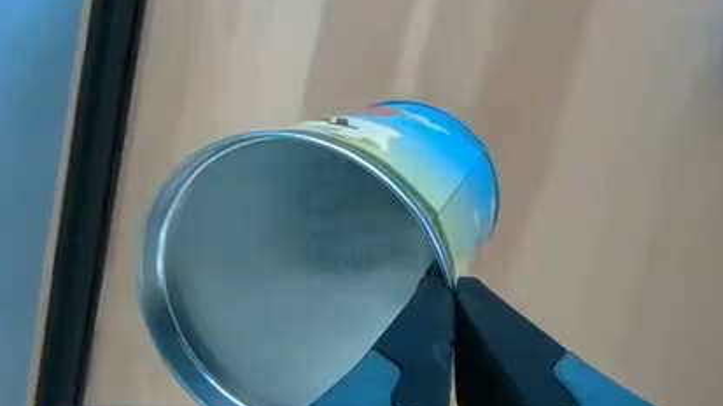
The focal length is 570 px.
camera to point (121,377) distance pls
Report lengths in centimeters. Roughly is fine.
36 cm

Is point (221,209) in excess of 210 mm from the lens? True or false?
false

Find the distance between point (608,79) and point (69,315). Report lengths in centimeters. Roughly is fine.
34 cm

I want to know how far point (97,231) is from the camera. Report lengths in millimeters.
344 mm

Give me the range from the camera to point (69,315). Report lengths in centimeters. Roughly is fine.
35 cm

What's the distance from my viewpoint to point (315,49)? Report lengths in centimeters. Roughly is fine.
32 cm

